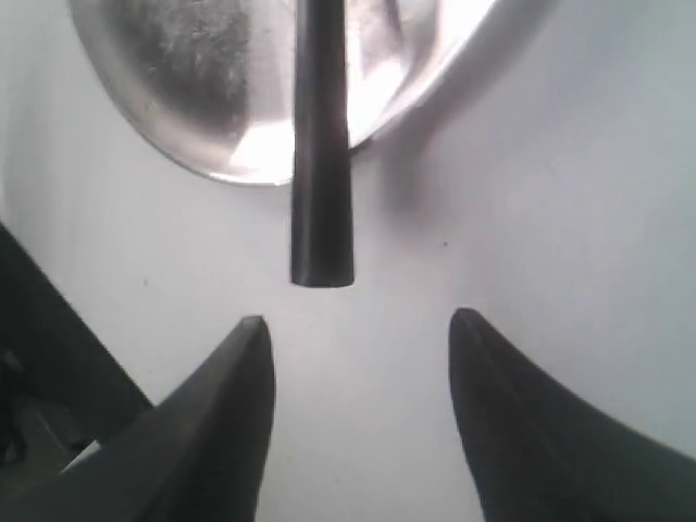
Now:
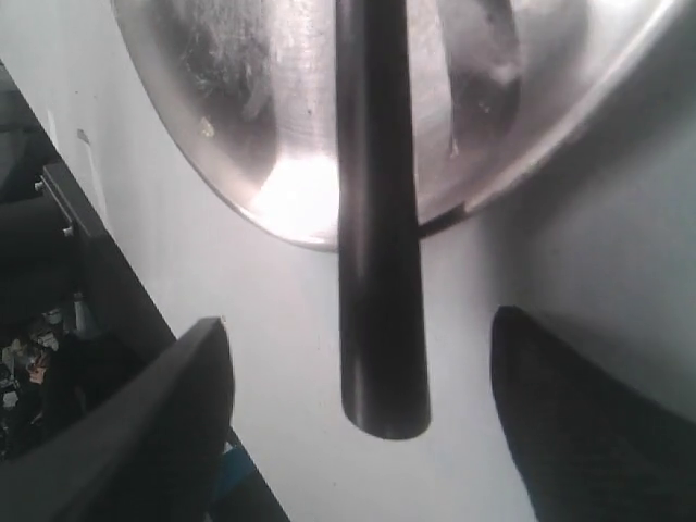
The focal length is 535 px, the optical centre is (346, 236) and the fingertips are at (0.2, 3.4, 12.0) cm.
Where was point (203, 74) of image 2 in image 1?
[153, 62]
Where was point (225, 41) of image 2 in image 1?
[177, 36]
